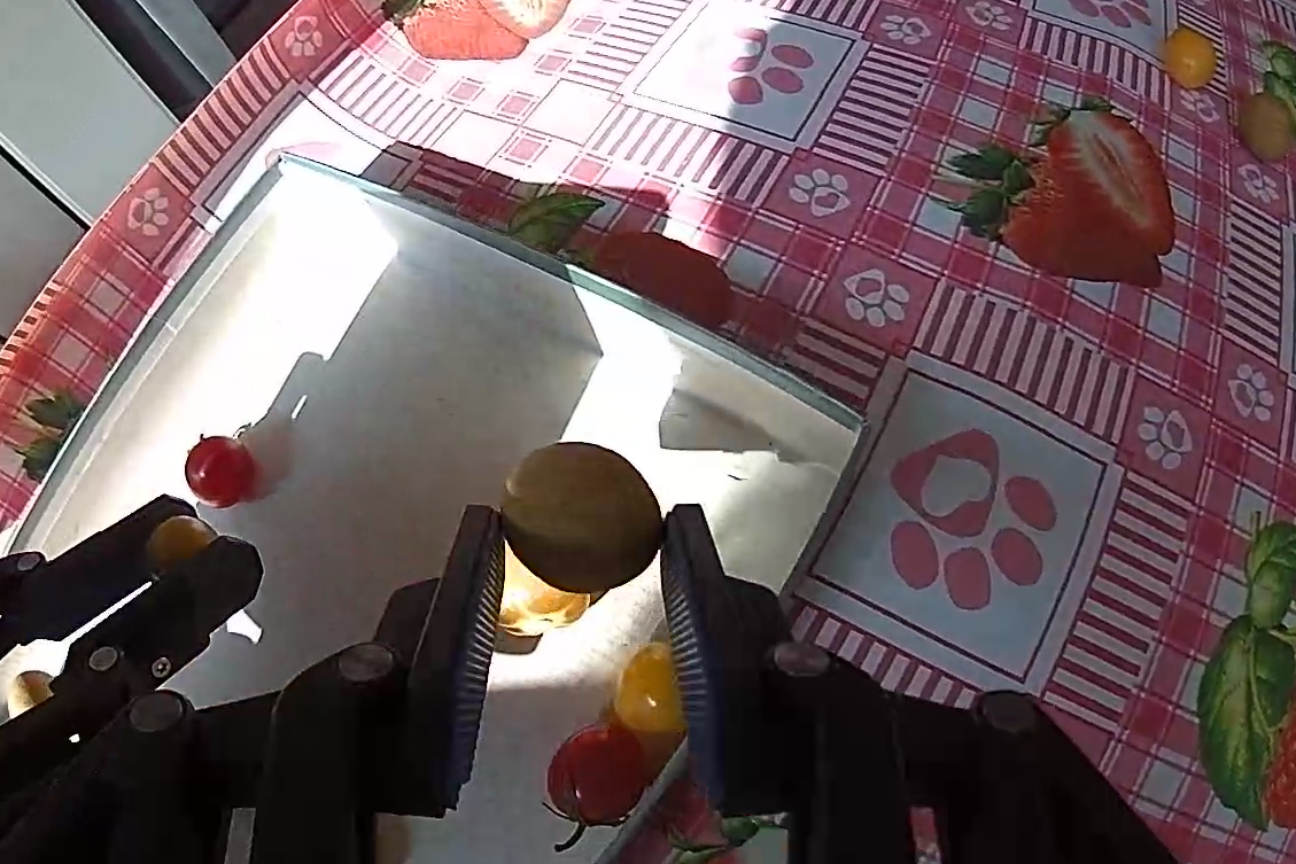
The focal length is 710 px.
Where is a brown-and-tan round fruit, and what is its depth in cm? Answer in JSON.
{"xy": [580, 512], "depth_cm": 11.4}
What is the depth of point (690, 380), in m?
0.173
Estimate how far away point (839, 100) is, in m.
0.223
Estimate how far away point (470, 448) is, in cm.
19.2
